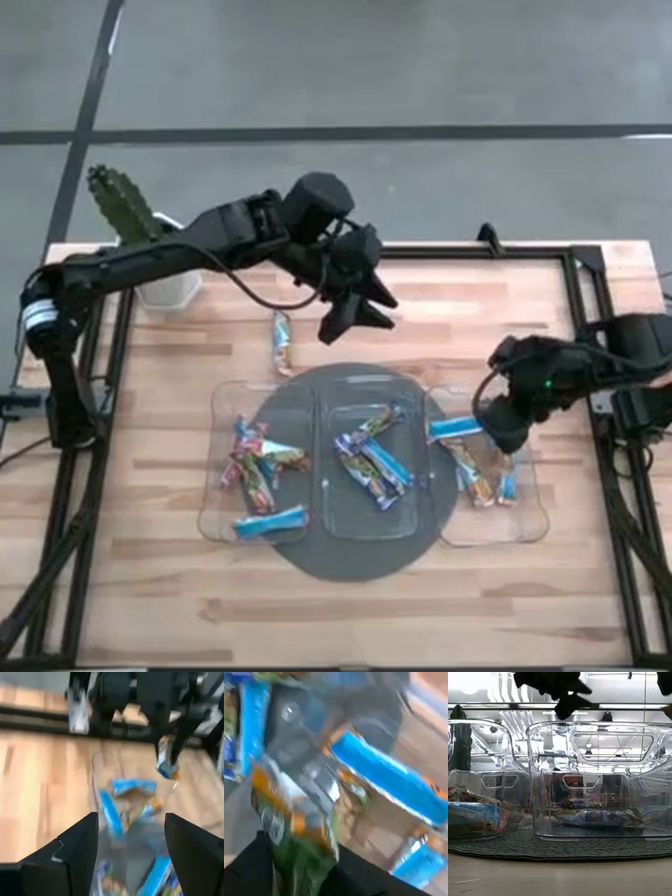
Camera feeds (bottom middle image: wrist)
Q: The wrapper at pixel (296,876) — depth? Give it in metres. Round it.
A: Looks like 0.08 m.
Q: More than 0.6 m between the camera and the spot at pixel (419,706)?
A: no
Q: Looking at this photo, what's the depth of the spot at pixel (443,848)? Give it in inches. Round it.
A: That's 11 in.
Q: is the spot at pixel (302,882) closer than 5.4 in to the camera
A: yes
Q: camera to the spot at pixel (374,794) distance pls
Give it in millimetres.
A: It's roughly 277 mm from the lens.
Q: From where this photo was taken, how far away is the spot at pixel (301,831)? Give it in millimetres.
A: Roughly 79 mm.
